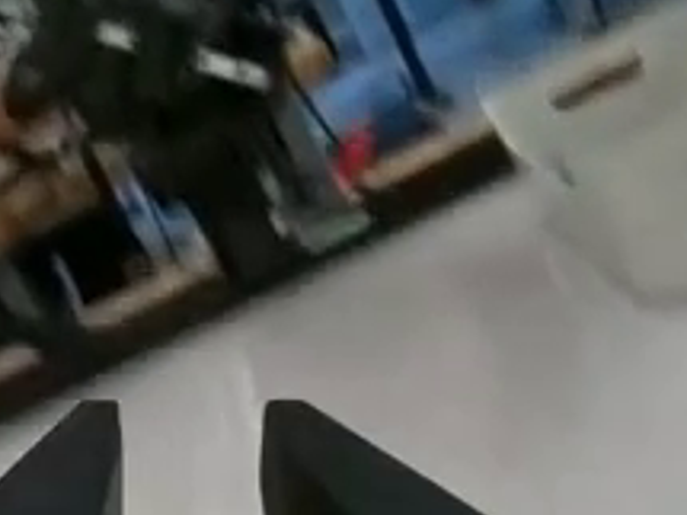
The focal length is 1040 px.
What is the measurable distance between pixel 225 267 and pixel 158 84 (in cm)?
22.7

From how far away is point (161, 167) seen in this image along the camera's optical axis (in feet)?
2.371

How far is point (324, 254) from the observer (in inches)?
30.16

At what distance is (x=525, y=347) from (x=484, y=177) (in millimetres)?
273

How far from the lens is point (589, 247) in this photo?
1.885 feet

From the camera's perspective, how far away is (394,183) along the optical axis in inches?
30.87

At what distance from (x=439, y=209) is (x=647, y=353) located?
30.5cm

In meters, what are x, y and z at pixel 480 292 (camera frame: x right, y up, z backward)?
(0.073, -0.020, -0.617)

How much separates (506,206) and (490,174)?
0.067 metres

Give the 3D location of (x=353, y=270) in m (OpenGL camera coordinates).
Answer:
(0.003, -0.009, -0.741)

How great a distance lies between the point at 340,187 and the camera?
78.7 centimetres

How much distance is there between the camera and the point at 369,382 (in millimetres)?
568

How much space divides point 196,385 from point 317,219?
0.578ft

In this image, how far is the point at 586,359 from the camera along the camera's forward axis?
1.639ft

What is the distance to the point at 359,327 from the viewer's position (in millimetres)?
639

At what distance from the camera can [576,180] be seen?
52.4 centimetres

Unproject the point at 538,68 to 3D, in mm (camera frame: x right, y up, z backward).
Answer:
(113, 114, -674)

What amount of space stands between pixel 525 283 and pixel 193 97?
21.0 cm
